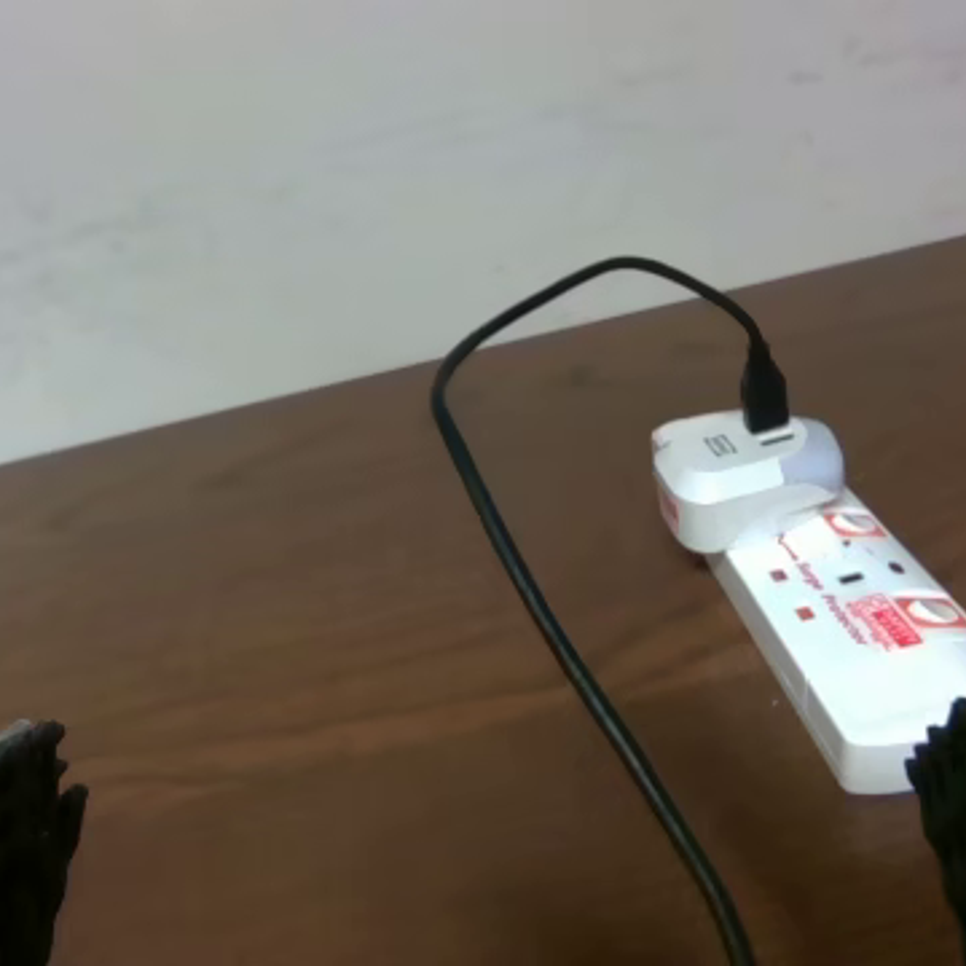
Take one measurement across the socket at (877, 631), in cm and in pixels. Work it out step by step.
True size ≈ 6.6 cm
Edges: (784, 687), (946, 592)
Size in pixels = √((946 - 784)² + (687 - 592)²) = 188 px
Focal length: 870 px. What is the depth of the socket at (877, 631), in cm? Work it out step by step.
Distance from the camera = focal length × true size / size in pixels = 870 × 6.6 / 188 = 30.5 cm
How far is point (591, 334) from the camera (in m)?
0.601
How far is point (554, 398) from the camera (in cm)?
53.0
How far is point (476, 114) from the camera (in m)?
0.546
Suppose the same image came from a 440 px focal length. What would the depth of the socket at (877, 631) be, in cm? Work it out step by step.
Distance from the camera = focal length × true size / size in pixels = 440 × 6.6 / 188 = 15.4 cm
